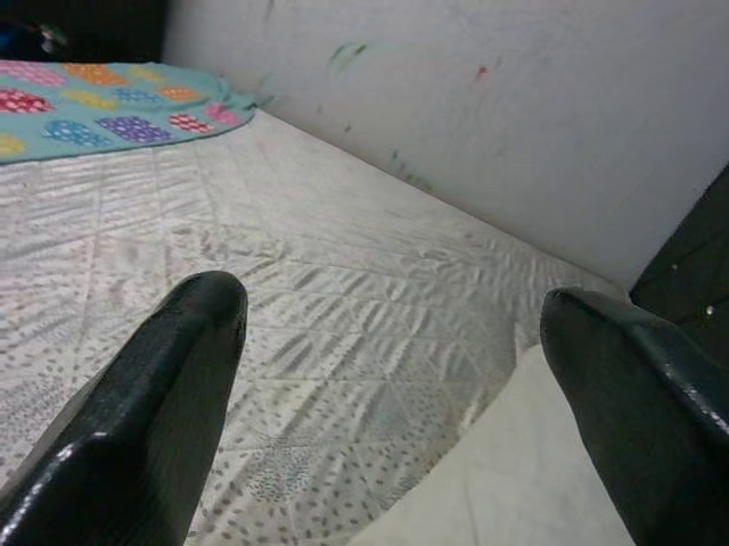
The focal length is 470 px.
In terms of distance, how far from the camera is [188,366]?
0.068 metres

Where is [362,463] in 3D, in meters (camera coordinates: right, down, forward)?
(-0.010, 0.219, 0.528)

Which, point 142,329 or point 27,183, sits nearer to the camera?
point 142,329

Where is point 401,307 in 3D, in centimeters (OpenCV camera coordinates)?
(5.4, 6.6, 84.0)

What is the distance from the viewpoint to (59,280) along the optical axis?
589mm

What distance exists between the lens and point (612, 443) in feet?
0.252

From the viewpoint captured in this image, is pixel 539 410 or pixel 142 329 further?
pixel 539 410

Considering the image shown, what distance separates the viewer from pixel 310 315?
71.8cm

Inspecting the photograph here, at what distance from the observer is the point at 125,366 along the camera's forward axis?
0.210 feet

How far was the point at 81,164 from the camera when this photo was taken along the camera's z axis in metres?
0.848

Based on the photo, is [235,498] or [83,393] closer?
[83,393]

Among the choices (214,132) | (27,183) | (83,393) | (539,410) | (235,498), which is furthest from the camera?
(214,132)

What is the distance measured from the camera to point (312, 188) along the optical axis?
1154mm

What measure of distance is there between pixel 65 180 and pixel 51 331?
383 mm

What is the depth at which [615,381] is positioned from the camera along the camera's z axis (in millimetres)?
75

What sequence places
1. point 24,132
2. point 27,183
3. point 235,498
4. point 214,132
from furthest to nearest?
1. point 214,132
2. point 24,132
3. point 27,183
4. point 235,498

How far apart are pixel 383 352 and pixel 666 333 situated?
64.9 centimetres

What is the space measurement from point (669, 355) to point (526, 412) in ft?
1.583

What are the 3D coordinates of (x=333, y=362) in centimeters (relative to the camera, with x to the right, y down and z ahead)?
(-5.4, 12.7, 64.9)

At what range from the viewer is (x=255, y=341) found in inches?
24.59

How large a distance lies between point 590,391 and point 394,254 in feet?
3.054

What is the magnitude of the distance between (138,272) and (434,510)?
19.99 inches

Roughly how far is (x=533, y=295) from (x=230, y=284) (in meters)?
1.092
